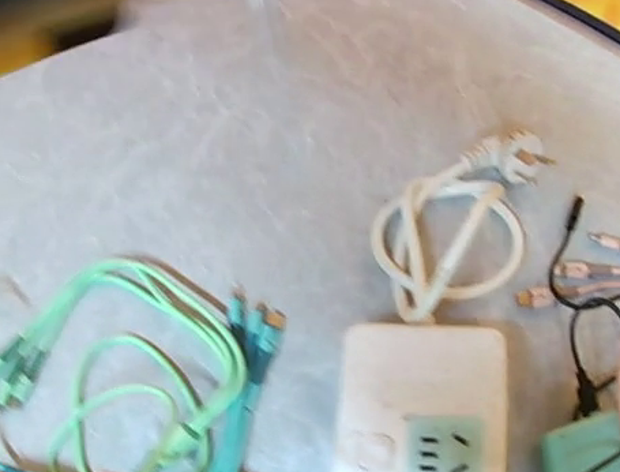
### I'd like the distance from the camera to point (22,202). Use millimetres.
357 millimetres.

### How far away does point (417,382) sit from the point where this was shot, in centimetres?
25 centimetres.

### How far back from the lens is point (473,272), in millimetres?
308 millimetres.

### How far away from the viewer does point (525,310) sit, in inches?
12 inches.

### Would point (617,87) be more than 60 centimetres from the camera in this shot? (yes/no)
No.

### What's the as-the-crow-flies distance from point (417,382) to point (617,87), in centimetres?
28 centimetres.

